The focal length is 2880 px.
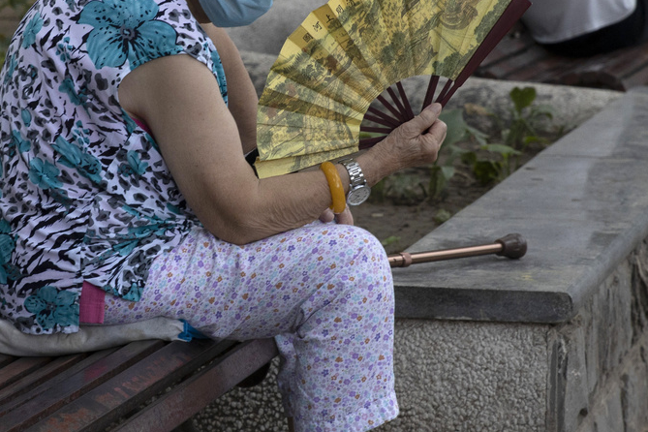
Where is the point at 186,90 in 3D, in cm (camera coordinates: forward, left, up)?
(490, 23, 21)

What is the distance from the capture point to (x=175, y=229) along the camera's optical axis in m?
5.19

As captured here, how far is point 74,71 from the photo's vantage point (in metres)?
5.00

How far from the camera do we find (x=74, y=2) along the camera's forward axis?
5070 millimetres

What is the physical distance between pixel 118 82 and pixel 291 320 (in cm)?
54

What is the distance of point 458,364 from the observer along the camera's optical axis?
5860mm

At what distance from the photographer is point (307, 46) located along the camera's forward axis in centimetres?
516

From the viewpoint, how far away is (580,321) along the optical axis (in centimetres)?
617

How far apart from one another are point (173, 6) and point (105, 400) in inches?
31.1

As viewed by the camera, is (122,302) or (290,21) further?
(290,21)

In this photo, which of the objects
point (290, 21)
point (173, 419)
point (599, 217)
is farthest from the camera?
point (290, 21)

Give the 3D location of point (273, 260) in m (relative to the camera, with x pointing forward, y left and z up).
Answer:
(5.03, 0.09, -0.08)

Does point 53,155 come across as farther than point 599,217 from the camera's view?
No

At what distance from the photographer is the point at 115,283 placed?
5016 millimetres

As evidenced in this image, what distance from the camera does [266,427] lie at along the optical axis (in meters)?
6.20

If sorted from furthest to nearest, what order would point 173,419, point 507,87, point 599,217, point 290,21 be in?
point 290,21 > point 507,87 > point 599,217 > point 173,419

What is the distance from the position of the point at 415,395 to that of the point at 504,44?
18.7 ft

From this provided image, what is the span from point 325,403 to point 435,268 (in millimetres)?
1087

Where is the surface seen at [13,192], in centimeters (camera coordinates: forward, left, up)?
(517, 56, 4)

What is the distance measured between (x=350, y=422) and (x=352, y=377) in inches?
3.3

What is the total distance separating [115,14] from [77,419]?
2.78ft

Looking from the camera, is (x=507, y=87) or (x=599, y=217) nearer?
(x=599, y=217)

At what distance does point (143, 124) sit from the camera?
5065mm
